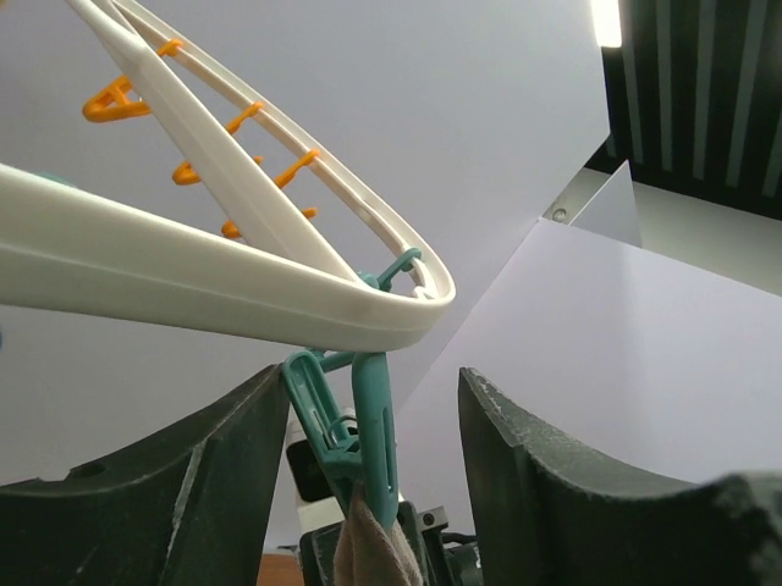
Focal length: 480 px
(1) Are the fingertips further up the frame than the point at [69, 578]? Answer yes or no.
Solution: Yes
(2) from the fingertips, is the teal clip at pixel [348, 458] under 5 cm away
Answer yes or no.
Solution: Yes
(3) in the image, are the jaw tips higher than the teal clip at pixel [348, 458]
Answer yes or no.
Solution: Yes
